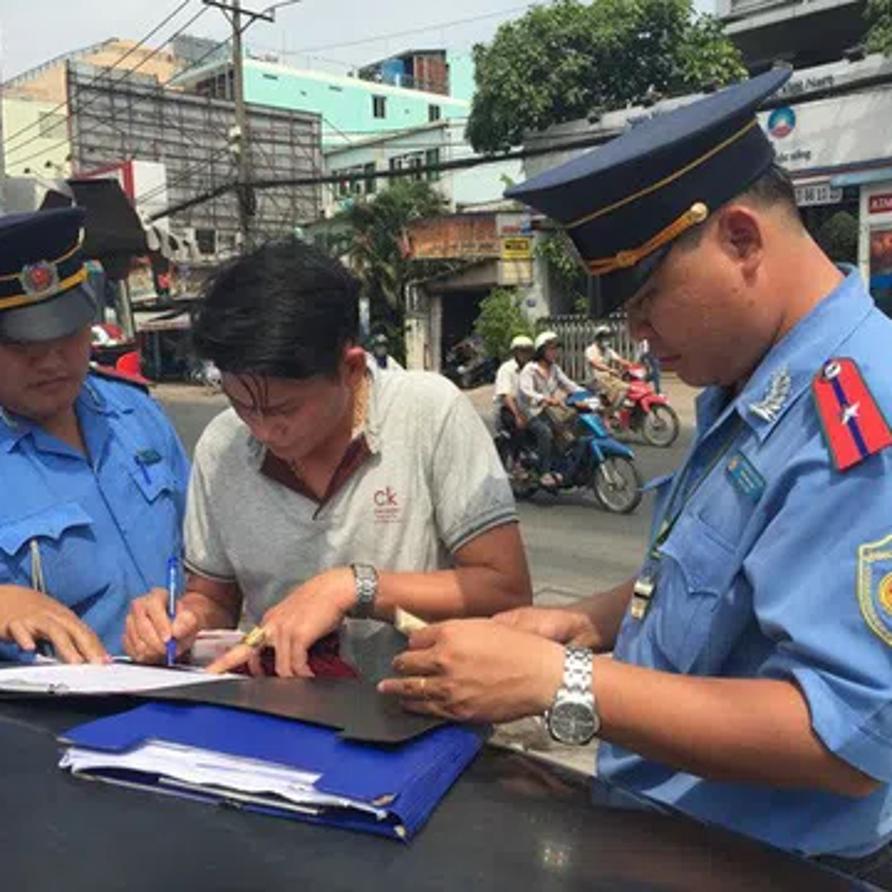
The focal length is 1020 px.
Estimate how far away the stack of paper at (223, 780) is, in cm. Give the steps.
Edge pixels: (61, 753), (388, 811)
Actual span: about 31.2 cm
Apparent span = sqrt((388 - 61)^2 + (811 - 753)^2) = 332 px
Depth = focal length * actual span / apparent span = 1020 * 31.2 / 332 = 95.9 cm
